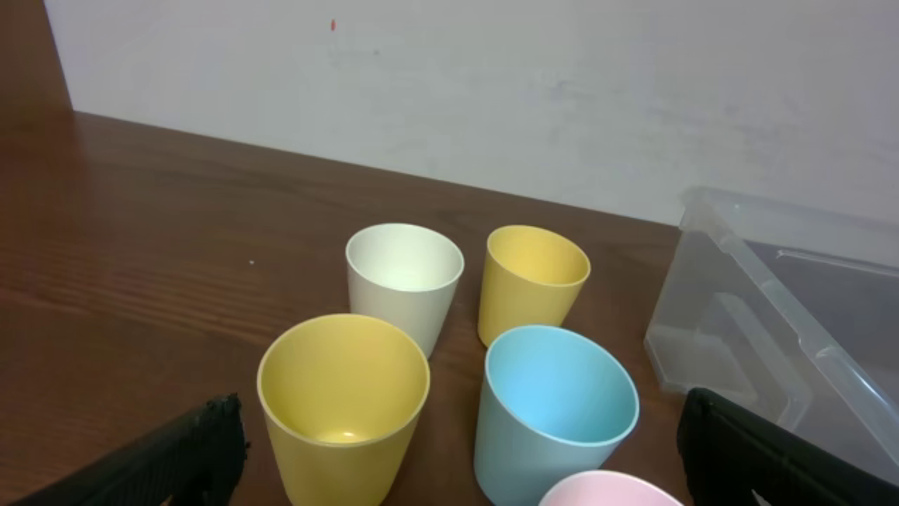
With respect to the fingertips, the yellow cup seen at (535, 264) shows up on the right side of the frame.
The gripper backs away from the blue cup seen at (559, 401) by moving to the left.
